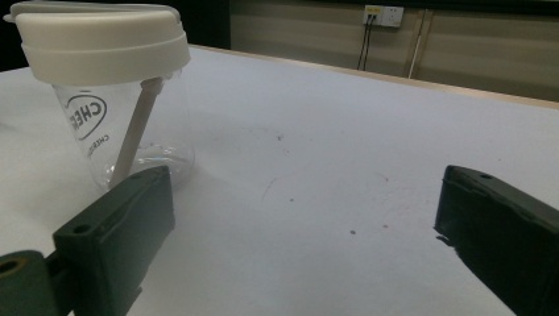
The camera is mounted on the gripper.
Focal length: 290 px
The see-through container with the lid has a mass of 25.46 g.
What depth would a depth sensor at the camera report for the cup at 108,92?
Depth: 150 millimeters.
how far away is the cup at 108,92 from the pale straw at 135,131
~26 millimeters
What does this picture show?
A clear cup with a cream lid stands on a white table between two dark gripper fingers, with a wall and power sockets in the background.
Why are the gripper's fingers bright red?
They aren't red; they're dark, nearly black.
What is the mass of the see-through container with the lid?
Its mass is 25.46 g.
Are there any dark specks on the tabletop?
Yes, a few small ones.
